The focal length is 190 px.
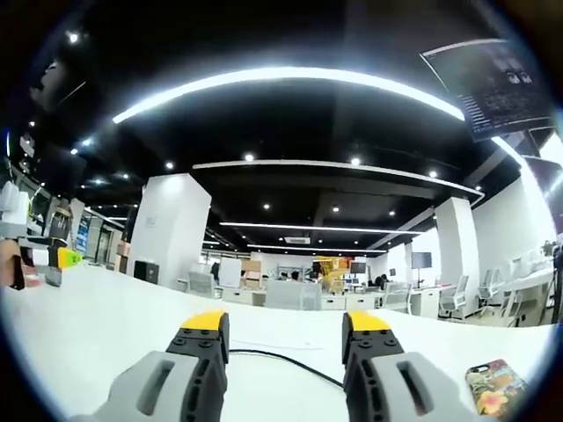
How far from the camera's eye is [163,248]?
246.0cm

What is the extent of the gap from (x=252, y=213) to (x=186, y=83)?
4261mm

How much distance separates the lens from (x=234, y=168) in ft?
11.458

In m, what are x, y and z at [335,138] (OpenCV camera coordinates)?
(0.794, -1.317, 2.583)

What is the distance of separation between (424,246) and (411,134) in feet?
15.061

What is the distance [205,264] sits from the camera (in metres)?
2.524

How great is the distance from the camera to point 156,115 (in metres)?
2.019

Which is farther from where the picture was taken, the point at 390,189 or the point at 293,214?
the point at 293,214

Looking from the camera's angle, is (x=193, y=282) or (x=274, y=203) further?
(x=274, y=203)

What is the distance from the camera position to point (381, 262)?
5.636 m

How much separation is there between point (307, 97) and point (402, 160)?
201.0 centimetres

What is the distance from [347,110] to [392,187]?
203.0cm

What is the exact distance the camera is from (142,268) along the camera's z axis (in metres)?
2.015

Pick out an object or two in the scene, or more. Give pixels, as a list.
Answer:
- flowered case (493, 387)

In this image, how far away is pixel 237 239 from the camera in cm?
542.1

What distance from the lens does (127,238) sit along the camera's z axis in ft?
8.421

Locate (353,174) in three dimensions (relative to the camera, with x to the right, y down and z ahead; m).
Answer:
(1.318, -0.938, 3.296)

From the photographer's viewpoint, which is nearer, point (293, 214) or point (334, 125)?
point (334, 125)
